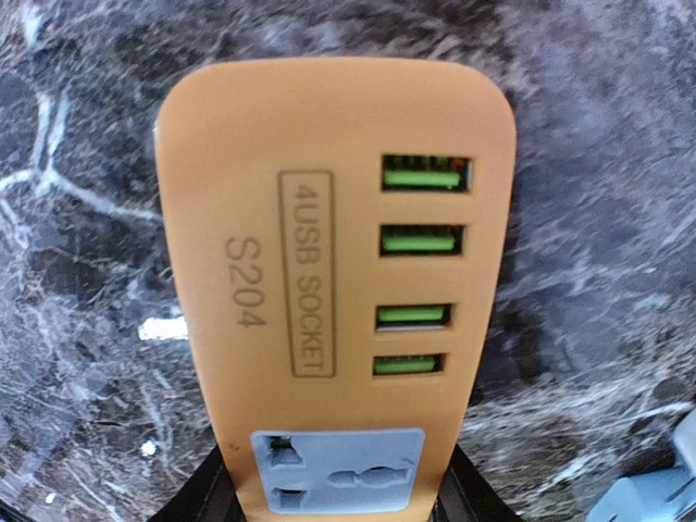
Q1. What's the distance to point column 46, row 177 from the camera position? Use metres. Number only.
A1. 0.087

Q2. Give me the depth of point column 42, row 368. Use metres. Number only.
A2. 0.123

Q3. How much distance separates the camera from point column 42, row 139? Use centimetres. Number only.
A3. 8.2

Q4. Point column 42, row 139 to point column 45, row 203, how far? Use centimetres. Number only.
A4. 2.0

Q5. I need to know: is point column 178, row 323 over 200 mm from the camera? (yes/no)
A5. No.

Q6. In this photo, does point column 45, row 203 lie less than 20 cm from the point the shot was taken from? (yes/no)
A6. Yes.

